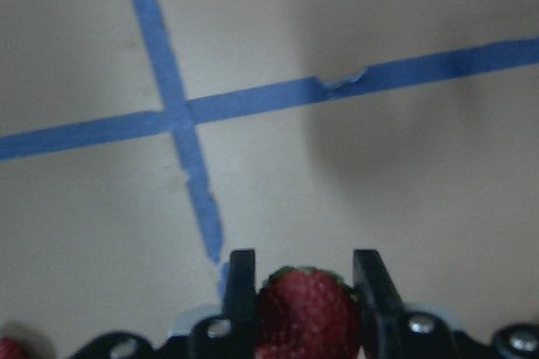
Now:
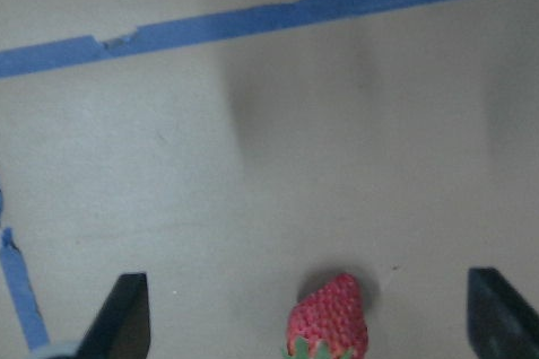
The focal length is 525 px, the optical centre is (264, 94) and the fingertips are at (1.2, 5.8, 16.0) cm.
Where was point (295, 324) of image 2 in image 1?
out of view
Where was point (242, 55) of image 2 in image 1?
[478, 93]
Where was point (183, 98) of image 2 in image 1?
[413, 137]
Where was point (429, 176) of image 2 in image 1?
out of view
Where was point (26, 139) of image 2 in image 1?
[250, 177]
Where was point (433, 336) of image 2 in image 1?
out of view
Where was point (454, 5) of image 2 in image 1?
out of view
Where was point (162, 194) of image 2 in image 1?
[386, 232]
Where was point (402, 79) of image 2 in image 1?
out of view
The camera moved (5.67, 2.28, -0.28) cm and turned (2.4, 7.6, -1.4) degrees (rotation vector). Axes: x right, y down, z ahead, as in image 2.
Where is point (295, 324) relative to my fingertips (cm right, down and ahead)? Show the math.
Same point in image 1: out of view, so can't triangulate
Depth by eye ≈ 19.6 cm
Right of the camera = (x - centre x) × depth / focal length = (295 - 264) × 19.6 / 525 = 1.2 cm
Down from the camera = (y - centre y) × depth / focal length = (324 - 94) × 19.6 / 525 = 8.6 cm
Offset = (right, down, depth) - fingertips = (1.2, 8.6, 19.6) - (1.2, 5.8, 16.0) = (0.0, 2.8, 3.6) cm
Would closing now pinch that exact spot? no
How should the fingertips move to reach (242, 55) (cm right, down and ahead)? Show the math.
Same point in image 1: (478, 93)
Lens distortion: small
Corrected for the turn = (478, 93) rotated by (-2.4, -7.6, 1.4) degrees = (400, 119)
Disparity in x = 400 - 242 = 158 px
Pixels from centre = 400 - 264 = 136 px
Depth = (focal length × move right - pixels from centre × move ahead) / disparity = (525 × 5.67 - 136 × (-0.28)) / 158 = (2976.75 - (-38.08)) / 158 = 3014.83 / 158 = 19.1 cm
Right of the camera = (x - centre x) × depth / focal length = (242 - 264) × 19.1 / 525 = -0.8 cm
Down from the camera = (y - centre y) × depth / focal length = (55 - 94) × 19.1 / 525 = -1.4 cm
Offset = (right, down, depth) - fingertips = (-0.8, -1.4, 19.1) - (1.2, 5.8, 16.0) = (-2.0, -7.2, 3.1) cm
Would closing now pinch that exact spot? no
